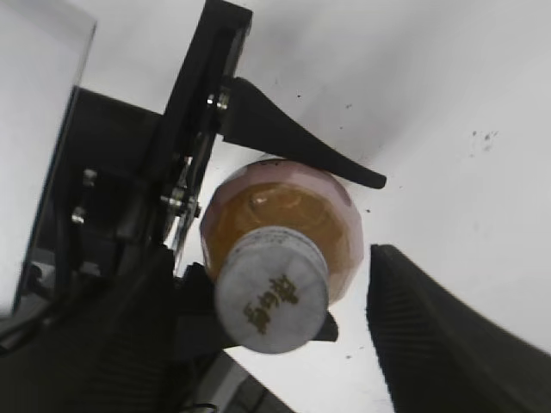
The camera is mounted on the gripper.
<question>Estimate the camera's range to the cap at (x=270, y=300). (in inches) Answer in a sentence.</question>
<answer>Looking through the camera, the cap at (x=270, y=300) is about 4.0 in away.</answer>
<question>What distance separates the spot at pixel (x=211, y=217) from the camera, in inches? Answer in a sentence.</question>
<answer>The depth of the spot at pixel (x=211, y=217) is 6.0 in.</answer>
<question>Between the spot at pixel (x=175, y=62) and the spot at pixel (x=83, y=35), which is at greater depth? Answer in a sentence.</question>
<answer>Looking at the spot at pixel (x=175, y=62) and the spot at pixel (x=83, y=35), the one further back is the spot at pixel (x=175, y=62).</answer>
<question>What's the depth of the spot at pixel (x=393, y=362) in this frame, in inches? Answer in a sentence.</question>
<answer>The spot at pixel (x=393, y=362) sits 4.0 in from the camera.</answer>
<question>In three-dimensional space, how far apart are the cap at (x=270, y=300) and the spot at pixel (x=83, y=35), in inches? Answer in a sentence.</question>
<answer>In the real scene, the cap at (x=270, y=300) and the spot at pixel (x=83, y=35) are separated by 2.8 in, point to point.</answer>
